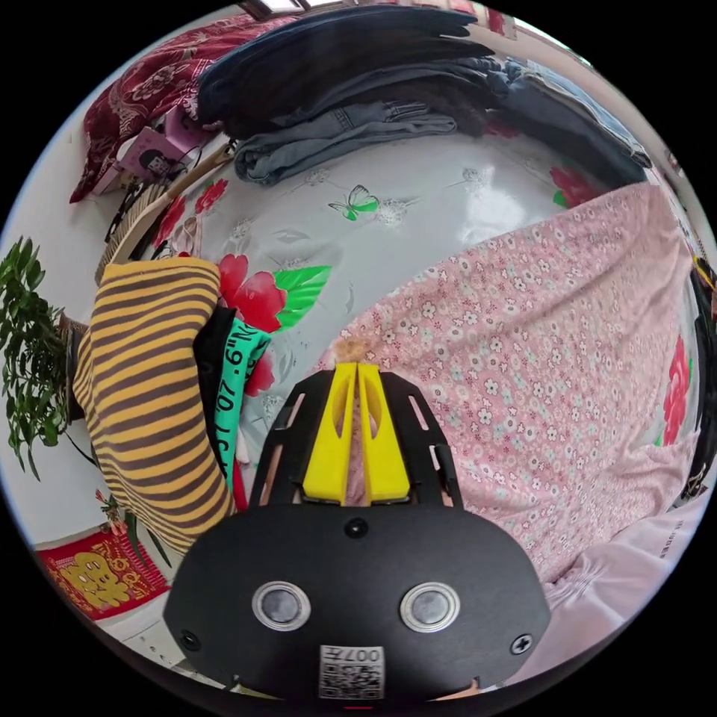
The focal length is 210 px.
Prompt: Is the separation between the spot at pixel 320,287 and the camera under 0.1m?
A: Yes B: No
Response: B: No

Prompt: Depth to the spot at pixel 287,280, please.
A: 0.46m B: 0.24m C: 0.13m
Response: B: 0.24m

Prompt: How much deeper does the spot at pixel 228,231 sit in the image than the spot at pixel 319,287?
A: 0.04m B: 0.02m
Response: A: 0.04m

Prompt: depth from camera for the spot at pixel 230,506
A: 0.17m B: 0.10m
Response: A: 0.17m

